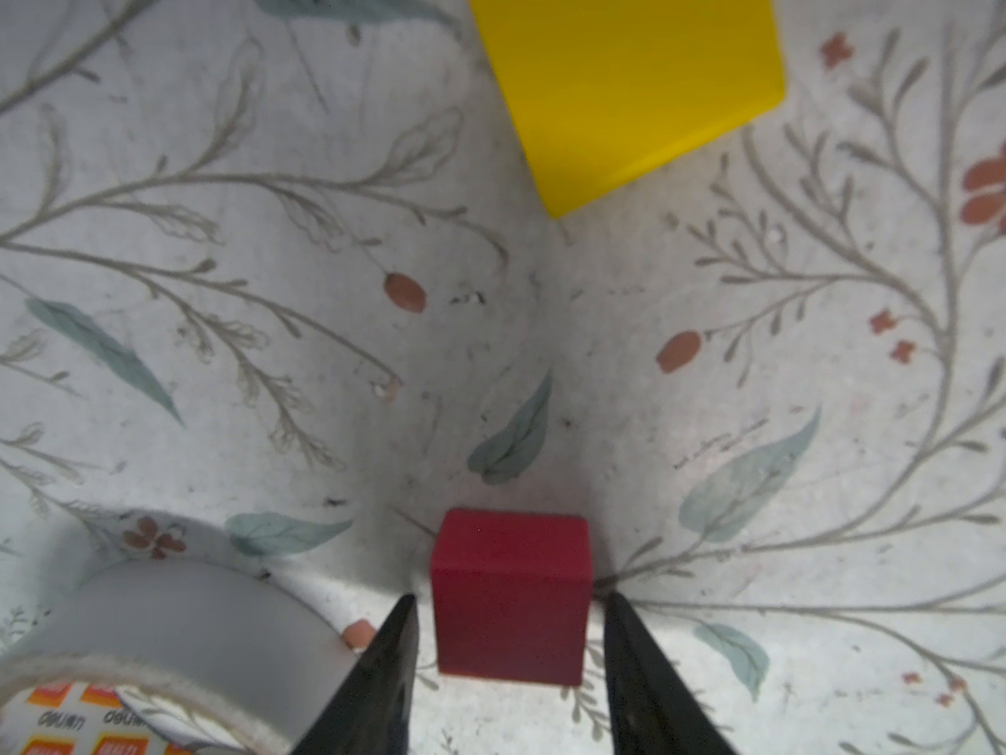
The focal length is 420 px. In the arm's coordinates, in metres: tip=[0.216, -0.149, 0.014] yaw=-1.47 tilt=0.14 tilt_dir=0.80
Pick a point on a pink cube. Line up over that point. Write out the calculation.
Pink cube: pixel (512, 589)
Where the gripper would land: (506, 623)
Offset right in the picture ≈ 0.002 m
Offset up in the picture ≈ 0.017 m
Picture right, in the arm's axes = (cos(yaw), sin(yaw)) = (cos(-1.47), sin(-1.47)) = (0.101, -0.995)
Picture up, in the arm's axes = (-sin(yaw), cos(yaw)) = (0.995, 0.101)
Move = offset right × picture right + offset up × picture up = 0.002 × (0.101, -0.995) + 0.017 × (0.995, 0.101) = (0.017, 0.000) m
Target = tip + move = (0.216, -0.149) + (0.017, 0.000) = (0.233, -0.149) m
Length of the move = √(0.017² + 0.000²) = 0.017 m
Already lined up (within 0.02 m)? 0.017 < 0.02, so yes
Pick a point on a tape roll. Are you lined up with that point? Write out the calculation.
Tape roll: pixel (166, 653)
Where the gripper would land: (506, 623)
Offset right in the picture ≈ -0.069 m
Offset up in the picture ≈ 0.000 m
Picture right, in the arm's axes = (cos(yaw), sin(yaw)) = (cos(-1.47), sin(-1.47)) = (0.101, -0.995)
Picture up, in the arm's axes = (-sin(yaw), cos(yaw)) = (0.995, 0.101)
Move = offset right × picture right + offset up × picture up = -0.069 × (0.101, -0.995) + 0.000 × (0.995, 0.101) = (-0.007, 0.069) m
Target = tip + move = (0.216, -0.149) + (-0.007, 0.069) = (0.209, -0.080) m
Length of the move = √((-0.007)² + 0.069²) = 0.069 m
Lined up (within 0.02 m)? 0.069 ≥ 0.02, so no
